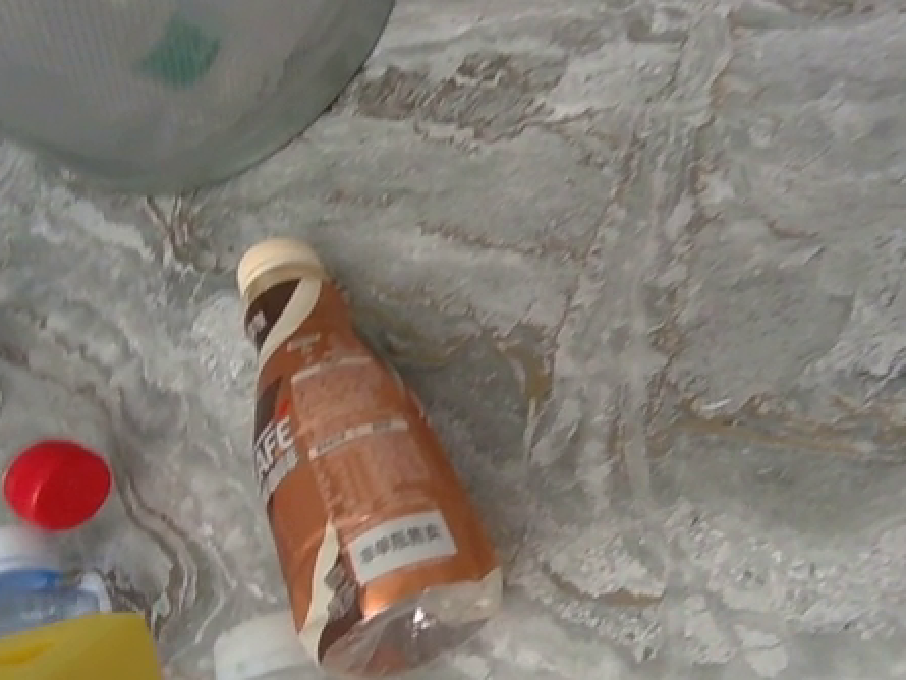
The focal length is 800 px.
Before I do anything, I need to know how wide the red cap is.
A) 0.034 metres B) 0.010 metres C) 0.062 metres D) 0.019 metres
A

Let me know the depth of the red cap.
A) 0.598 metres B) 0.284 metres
B

